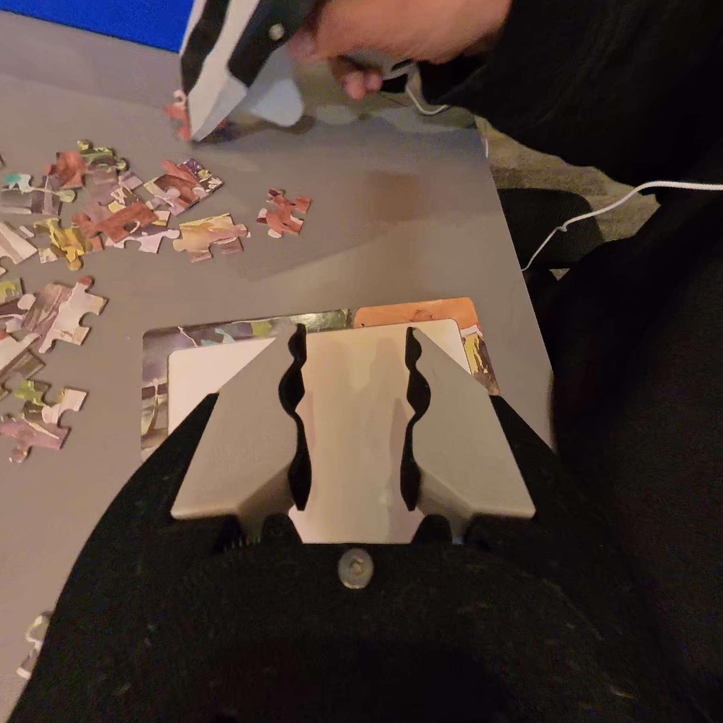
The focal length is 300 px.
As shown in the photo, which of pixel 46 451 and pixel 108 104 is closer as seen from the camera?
pixel 46 451

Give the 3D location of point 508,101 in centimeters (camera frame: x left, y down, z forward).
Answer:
(-10.1, -18.0, 21.0)

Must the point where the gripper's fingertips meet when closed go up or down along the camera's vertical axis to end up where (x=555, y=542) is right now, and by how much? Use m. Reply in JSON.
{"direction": "down", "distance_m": 0.049}

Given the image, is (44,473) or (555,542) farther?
(44,473)

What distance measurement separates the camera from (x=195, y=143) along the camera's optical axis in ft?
0.75

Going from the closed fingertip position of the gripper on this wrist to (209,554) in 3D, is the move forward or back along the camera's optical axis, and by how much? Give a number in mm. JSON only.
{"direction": "back", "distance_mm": 97}

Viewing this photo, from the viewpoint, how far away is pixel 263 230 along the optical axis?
214 millimetres

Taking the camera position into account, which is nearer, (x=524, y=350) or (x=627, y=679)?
(x=627, y=679)

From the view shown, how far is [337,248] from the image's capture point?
0.22 m

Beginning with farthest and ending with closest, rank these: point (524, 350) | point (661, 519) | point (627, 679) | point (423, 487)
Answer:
point (524, 350) > point (661, 519) > point (423, 487) > point (627, 679)

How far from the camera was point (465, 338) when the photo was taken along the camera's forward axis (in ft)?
0.69

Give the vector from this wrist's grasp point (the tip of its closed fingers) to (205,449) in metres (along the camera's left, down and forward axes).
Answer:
(0.039, 0.036, -0.077)

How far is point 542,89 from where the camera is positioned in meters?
0.20

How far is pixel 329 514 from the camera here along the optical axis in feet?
0.55

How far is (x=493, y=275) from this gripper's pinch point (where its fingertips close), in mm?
136

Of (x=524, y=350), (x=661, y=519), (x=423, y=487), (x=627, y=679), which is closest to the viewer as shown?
(x=627, y=679)

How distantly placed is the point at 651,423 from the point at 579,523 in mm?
151

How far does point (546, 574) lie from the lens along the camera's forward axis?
5.3 cm

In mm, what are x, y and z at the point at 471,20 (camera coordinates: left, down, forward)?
(-61, -190, 169)

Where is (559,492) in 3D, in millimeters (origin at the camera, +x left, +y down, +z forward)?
(-43, 29, 66)

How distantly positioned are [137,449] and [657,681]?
0.670 ft

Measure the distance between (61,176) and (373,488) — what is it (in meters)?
0.29

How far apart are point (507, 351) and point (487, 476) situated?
165 millimetres

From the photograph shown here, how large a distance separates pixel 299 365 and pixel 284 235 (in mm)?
146

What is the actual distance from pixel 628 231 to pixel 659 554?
159.1 centimetres

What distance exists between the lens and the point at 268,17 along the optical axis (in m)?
0.14

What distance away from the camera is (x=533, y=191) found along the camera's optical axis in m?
0.34
